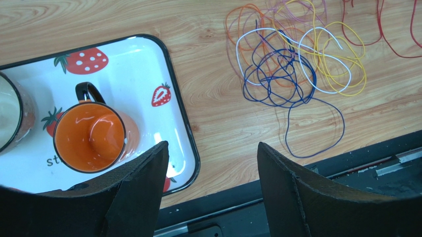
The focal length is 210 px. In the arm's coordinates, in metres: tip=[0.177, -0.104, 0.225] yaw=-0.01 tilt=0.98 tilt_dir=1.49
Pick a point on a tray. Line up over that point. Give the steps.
Tray: pixel (133, 64)
Spot straight below the gripper: (200, 143)
Error right in the picture ≈ -0.114 m
Error up in the picture ≈ 0.132 m
Picture right, in the arm's axes = (cos(yaw), sin(yaw)) = (cos(-0.01), sin(-0.01)) = (1.000, -0.010)
Picture up, in the arm's axes = (-sin(yaw), cos(yaw)) = (0.010, 1.000)
Move = error right · picture right + error up · picture up = -0.114 · (1.000, -0.010) + 0.132 · (0.010, 1.000) = (-0.113, 0.133) m
Goal = tip + move = (0.177, -0.104) + (-0.113, 0.133) = (0.064, 0.029) m
Distance to move = √((-0.113)² + 0.133²) = 0.175 m
Lined up to begin with (within 0.02 m)? 0.175 ≥ 0.02, so no
